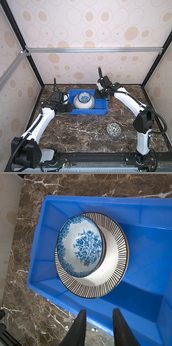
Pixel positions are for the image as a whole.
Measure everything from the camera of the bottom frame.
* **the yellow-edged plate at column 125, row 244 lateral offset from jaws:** Right: 5.9 cm.
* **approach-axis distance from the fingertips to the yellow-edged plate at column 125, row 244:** 13.9 cm.
